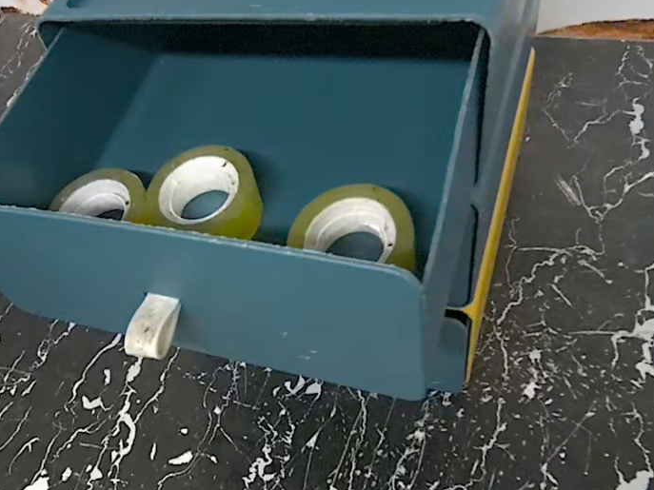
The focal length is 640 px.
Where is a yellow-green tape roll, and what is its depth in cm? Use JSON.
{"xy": [358, 208], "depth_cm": 24.5}
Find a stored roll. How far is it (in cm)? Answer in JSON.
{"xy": [110, 192], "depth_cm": 29.2}
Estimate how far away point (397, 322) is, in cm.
18.1
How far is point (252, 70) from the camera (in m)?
0.326
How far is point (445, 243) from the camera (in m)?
0.198
